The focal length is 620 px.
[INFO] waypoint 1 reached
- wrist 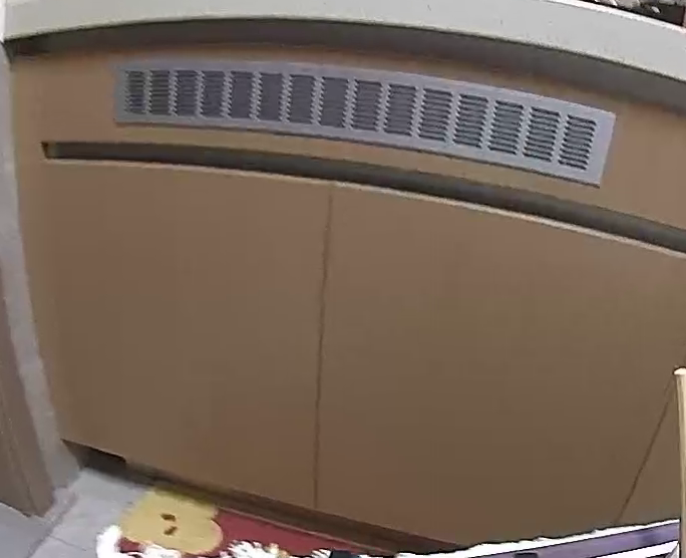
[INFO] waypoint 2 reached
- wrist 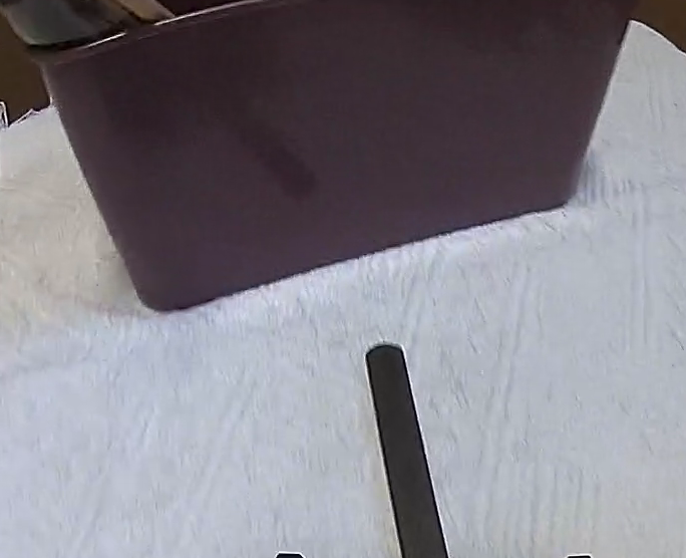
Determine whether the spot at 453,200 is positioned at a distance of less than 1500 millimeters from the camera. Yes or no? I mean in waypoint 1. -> yes
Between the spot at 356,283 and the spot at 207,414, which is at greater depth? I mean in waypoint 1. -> the spot at 207,414
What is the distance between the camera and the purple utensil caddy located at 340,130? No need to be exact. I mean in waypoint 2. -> The camera is 184 millimeters from the purple utensil caddy located at 340,130.
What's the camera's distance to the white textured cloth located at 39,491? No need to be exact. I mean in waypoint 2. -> 166 millimeters, roughly.
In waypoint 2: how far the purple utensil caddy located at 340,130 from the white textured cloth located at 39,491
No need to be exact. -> Roughly 141 millimeters in a straight line.
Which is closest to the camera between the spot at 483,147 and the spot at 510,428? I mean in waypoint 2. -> That's the spot at 510,428.
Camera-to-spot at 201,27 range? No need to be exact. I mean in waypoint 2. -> About 150 millimeters from the camera.
